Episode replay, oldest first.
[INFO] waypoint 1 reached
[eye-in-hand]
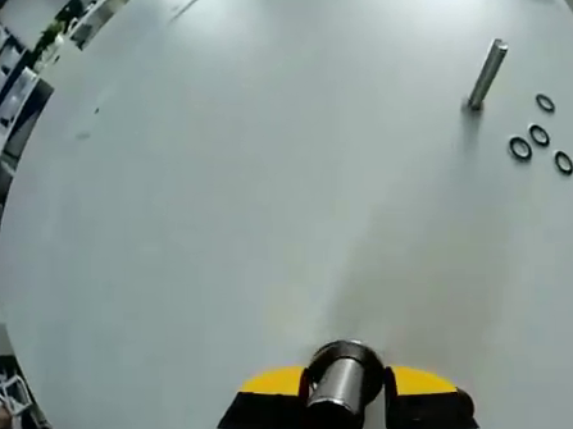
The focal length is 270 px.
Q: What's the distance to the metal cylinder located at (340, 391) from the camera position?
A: 0.068 m
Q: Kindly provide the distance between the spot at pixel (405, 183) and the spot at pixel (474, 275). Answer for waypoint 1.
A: 0.066 m
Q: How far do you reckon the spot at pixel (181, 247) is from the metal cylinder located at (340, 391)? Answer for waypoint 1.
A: 0.146 m
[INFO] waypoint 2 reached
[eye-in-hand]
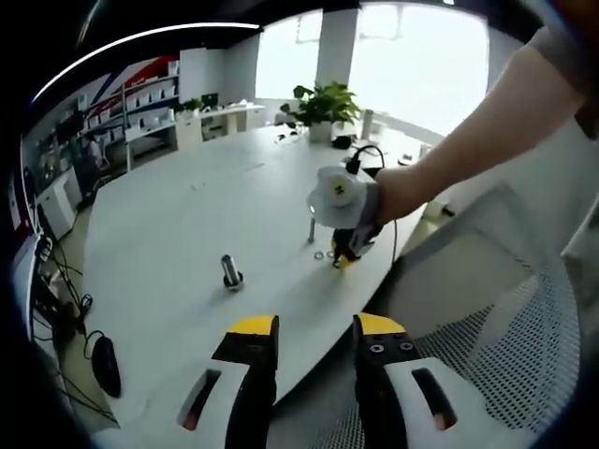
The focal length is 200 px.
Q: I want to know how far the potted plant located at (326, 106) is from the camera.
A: 0.869 m
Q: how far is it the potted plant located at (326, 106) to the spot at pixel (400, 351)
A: 1.049 m
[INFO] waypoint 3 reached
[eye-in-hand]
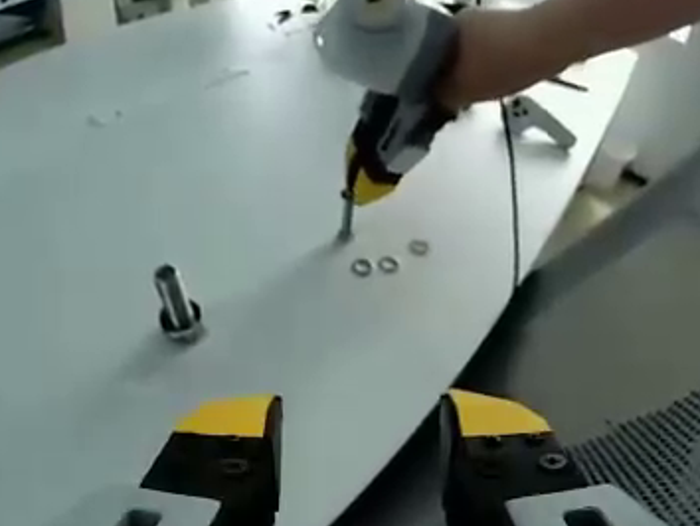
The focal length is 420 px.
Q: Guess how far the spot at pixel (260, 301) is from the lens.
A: 0.348 m
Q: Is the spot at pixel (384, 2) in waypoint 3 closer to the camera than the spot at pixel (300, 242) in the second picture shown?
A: Yes
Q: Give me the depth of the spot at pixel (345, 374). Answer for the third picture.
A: 0.309 m
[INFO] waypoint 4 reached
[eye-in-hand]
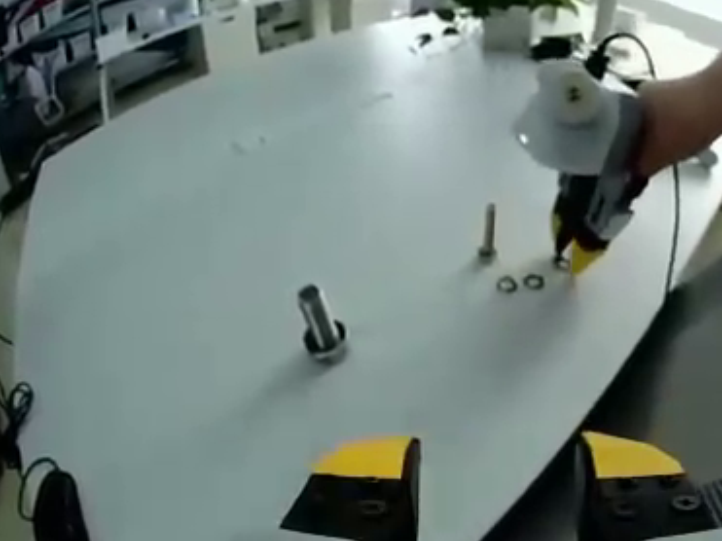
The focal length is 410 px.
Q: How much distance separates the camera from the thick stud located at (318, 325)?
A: 0.307 m
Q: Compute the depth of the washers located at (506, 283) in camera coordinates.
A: 0.356 m
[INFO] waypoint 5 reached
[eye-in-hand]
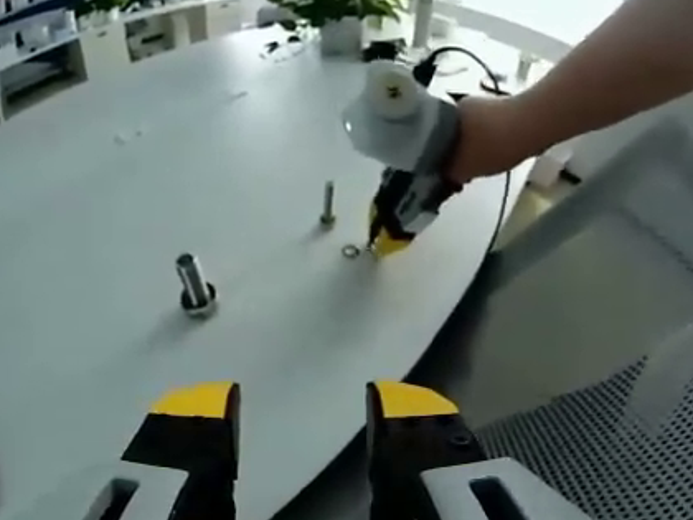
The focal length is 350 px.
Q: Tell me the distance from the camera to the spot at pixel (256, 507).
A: 0.203 m
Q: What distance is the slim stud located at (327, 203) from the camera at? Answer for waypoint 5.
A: 0.394 m
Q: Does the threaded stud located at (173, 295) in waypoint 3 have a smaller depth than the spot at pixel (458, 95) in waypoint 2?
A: Yes
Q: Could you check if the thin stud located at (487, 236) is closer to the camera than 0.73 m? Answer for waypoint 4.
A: Yes
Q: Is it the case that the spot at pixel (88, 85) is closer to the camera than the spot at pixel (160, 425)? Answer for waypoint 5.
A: No
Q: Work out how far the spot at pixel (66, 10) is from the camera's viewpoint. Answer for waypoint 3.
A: 2.032 m
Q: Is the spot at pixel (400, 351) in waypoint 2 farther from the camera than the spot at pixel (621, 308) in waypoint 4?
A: No
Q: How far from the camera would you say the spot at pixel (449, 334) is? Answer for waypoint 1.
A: 0.113 m
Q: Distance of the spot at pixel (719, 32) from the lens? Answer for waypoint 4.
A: 1.453 m
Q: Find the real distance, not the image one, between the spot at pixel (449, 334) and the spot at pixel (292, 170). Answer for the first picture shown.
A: 0.133 m
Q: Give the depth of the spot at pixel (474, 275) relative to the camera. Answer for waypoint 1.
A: 0.118 m
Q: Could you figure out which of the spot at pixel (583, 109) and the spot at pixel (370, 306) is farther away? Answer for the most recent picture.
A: The spot at pixel (370, 306)
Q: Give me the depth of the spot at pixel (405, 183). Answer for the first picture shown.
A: 0.145 m
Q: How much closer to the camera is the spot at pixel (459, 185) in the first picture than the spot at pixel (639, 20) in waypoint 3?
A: 0.040 m
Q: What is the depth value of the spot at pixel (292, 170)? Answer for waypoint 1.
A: 0.169 m
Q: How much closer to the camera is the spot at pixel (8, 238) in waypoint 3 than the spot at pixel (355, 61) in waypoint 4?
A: 0.565 m
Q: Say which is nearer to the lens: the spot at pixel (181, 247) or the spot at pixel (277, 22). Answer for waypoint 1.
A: The spot at pixel (181, 247)
